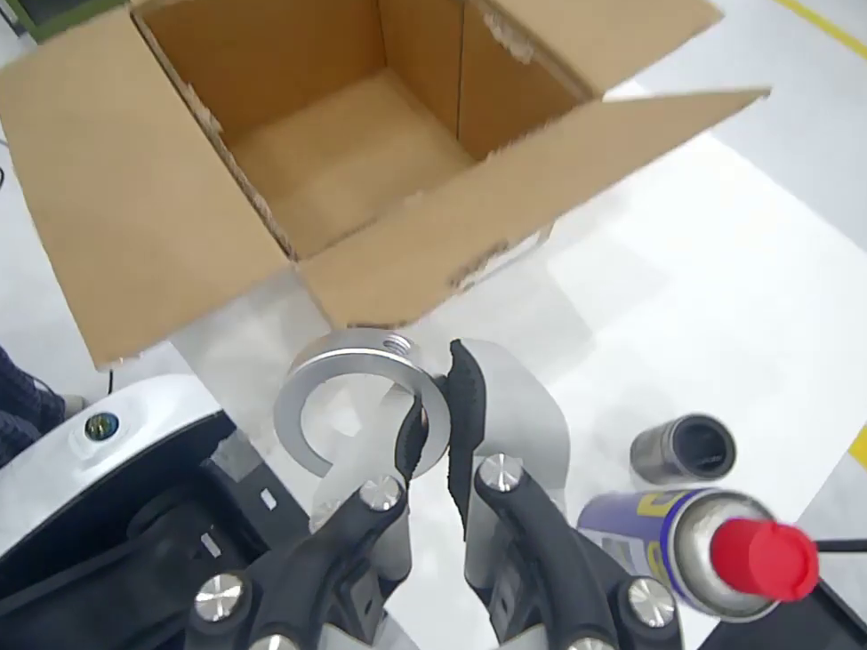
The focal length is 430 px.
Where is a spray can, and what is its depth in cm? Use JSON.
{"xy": [715, 545], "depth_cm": 19.2}
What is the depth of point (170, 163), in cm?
26.8
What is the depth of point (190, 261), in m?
0.247
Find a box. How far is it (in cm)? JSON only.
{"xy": [371, 108], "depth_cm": 47.9}
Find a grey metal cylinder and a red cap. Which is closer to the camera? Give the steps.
Grey metal cylinder: at (695, 447), depth ≈ 30.8 cm
Red cap: at (762, 558), depth ≈ 17.0 cm
Compare the depths: 17.0 < 30.8
Closer: red cap
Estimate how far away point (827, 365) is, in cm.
38.7
